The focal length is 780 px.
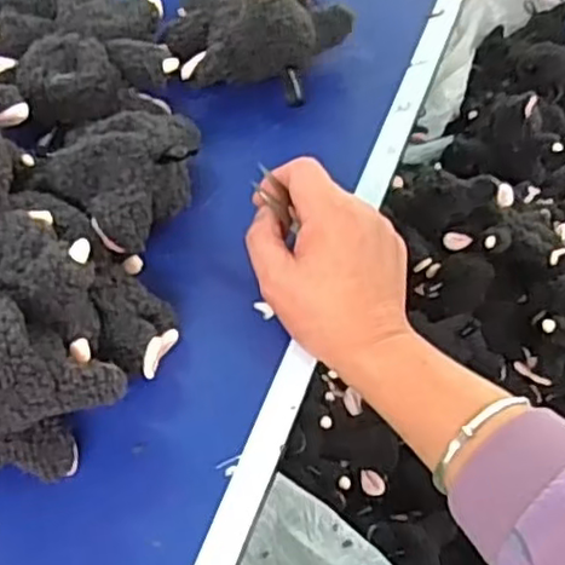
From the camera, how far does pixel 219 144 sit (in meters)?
0.571

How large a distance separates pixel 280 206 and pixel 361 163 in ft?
0.410

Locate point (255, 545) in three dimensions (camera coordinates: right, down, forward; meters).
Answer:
(-0.028, 0.270, 0.780)

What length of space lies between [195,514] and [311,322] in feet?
0.412

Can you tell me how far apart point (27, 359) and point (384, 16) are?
0.435 meters

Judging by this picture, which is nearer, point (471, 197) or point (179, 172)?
point (179, 172)

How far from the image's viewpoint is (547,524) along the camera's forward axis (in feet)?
1.169

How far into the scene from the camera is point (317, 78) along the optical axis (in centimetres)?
61.9

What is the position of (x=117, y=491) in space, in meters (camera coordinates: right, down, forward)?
(-0.089, 0.114, 0.409)

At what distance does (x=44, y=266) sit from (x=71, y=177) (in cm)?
10.2

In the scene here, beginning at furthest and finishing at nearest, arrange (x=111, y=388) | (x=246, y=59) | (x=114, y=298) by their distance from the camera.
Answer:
1. (x=246, y=59)
2. (x=114, y=298)
3. (x=111, y=388)

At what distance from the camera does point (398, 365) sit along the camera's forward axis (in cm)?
42.8

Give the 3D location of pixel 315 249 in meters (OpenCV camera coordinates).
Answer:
(0.017, -0.017, 0.440)

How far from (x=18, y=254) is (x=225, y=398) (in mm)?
140

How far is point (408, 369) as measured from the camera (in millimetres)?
426

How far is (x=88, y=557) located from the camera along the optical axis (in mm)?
389

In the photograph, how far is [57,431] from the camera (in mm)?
402

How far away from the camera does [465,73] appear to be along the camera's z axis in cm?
124.9

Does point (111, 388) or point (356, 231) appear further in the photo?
point (356, 231)

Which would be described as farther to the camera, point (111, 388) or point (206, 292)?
point (206, 292)

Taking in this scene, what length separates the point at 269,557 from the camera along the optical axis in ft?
2.528

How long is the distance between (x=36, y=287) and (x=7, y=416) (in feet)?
0.218

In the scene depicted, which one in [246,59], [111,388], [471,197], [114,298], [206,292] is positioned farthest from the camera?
[471,197]
